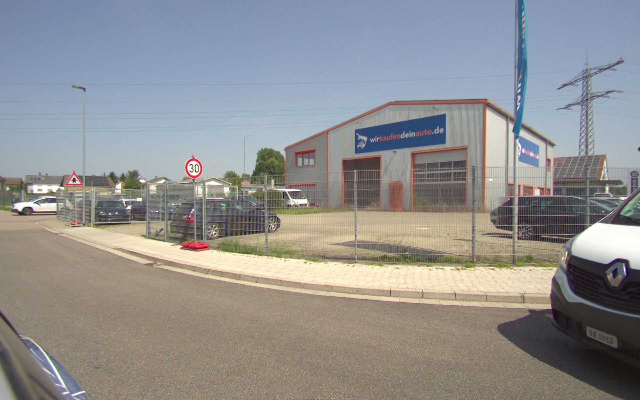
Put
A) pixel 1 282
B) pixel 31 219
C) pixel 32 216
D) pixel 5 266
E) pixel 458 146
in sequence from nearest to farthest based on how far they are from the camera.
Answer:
pixel 1 282 < pixel 5 266 < pixel 458 146 < pixel 31 219 < pixel 32 216

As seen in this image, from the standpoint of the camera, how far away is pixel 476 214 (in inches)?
274

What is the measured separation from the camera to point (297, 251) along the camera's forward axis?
912cm

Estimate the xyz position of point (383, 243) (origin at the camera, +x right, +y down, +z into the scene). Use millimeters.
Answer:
(2138, 1342, 10321)

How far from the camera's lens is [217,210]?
9833mm

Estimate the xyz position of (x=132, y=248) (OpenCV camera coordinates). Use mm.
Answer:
(-5759, 1516, 10463)

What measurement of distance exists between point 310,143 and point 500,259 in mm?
26426

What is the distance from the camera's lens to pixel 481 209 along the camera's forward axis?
22.6 ft

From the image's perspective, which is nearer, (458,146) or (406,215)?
(406,215)

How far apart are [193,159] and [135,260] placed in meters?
3.13

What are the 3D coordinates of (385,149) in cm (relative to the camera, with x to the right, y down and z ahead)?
(567, -389, 2679)

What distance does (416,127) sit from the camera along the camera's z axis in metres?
24.9

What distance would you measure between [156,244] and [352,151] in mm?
20651

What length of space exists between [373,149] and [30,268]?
2354cm

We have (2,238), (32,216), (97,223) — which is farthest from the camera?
(32,216)

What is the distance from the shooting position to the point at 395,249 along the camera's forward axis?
29.7ft

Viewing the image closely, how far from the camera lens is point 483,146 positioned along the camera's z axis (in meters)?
21.6

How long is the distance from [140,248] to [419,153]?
2037 centimetres

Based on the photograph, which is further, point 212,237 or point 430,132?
point 430,132

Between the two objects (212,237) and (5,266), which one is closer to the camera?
(5,266)

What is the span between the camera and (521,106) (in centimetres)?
657

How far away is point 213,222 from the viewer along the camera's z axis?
9848 millimetres

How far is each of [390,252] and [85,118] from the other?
18685 mm
